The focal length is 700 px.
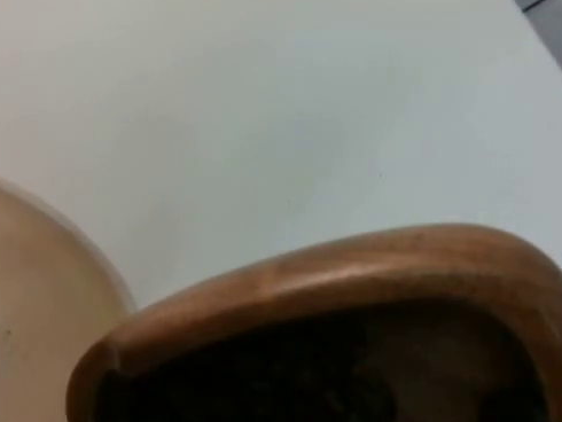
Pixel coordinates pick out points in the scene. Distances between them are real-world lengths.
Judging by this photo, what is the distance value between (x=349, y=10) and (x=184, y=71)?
0.390 ft

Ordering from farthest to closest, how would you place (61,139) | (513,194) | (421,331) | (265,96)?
1. (513,194)
2. (265,96)
3. (61,139)
4. (421,331)

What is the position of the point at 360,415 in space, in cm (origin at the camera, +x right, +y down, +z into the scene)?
(1.4, 3.5, 11.7)

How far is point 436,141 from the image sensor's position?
45.7cm

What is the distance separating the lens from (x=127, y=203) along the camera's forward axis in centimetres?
37.3

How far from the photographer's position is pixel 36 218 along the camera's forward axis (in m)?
0.352

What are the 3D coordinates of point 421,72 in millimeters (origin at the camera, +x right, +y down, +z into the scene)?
(92, -90, 462)

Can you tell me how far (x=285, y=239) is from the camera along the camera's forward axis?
15.90 inches

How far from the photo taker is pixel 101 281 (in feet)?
1.181

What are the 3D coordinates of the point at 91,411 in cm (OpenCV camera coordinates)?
(-3.1, 3.3, 11.4)

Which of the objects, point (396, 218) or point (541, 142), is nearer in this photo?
point (396, 218)

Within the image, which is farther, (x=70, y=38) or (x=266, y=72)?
(x=266, y=72)

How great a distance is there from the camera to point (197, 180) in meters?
0.390

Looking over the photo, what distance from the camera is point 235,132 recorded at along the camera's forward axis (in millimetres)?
404

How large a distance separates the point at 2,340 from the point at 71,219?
0.067m

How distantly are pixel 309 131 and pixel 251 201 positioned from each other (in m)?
0.058

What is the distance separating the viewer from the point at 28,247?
0.349 meters

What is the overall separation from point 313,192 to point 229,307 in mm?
315

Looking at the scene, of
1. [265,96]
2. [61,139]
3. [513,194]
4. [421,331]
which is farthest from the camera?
[513,194]

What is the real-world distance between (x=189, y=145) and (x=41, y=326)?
124 mm

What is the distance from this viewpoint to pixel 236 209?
0.396 m

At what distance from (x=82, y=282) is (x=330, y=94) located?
7.33 inches

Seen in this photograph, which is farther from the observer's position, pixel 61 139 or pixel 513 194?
pixel 513 194
